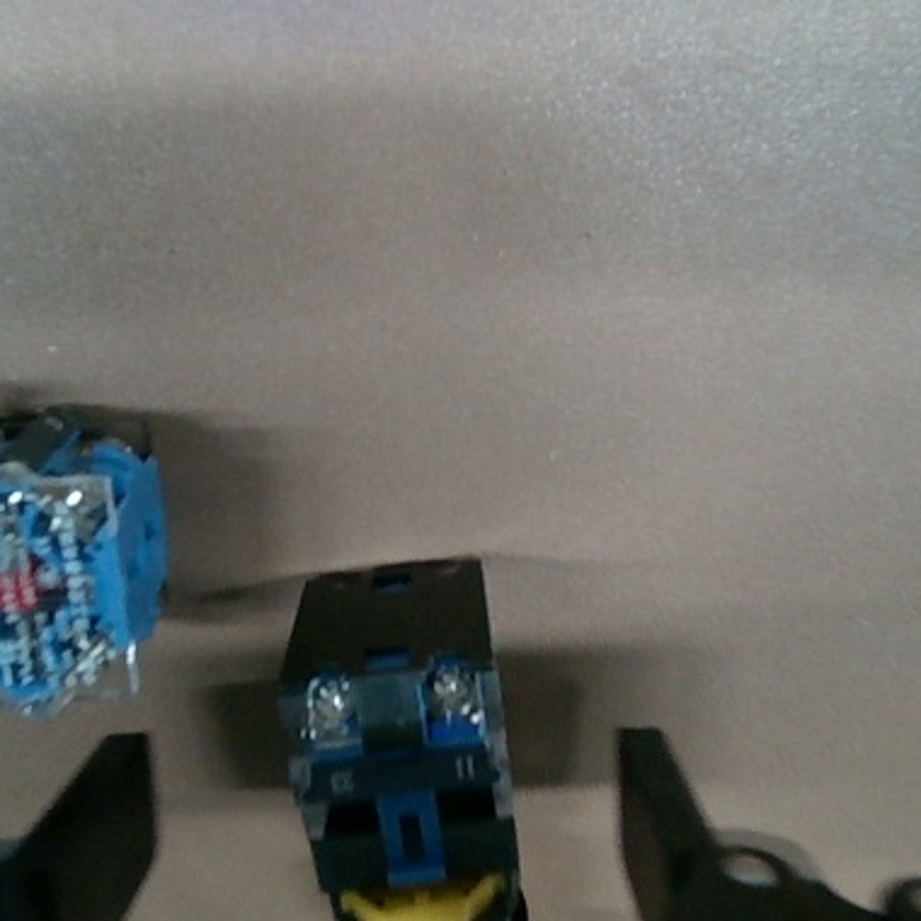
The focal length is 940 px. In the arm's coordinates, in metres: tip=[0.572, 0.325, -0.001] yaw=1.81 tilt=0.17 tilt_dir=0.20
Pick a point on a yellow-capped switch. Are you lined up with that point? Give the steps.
Yellow-capped switch: at (405, 769)
Spot straight below the gripper: (385, 759)
Gap right in the picture ~ 0.005 m
Gap up in the picture ~ 0.022 m
Picture right, in the arm's axes = (cos(yaw), sin(yaw)) = (cos(1.81), sin(1.81)) = (-0.237, 0.972)
Picture up, in the arm's axes = (-sin(yaw), cos(yaw)) = (-0.972, -0.237)
Move = gap right * picture right + gap up * picture up = 0.005 * (-0.237, 0.972) + 0.022 * (-0.972, -0.237) = (-0.023, 0.000) m
Goal = tip + move = (0.572, 0.325) + (-0.023, 0.000) = (0.549, 0.325) m
Length of the move = sqrt((-0.023)**2 + 0.000**2) = 0.023 m
Lined up (within 0.02 m)? 0.023 >= 0.02, so no
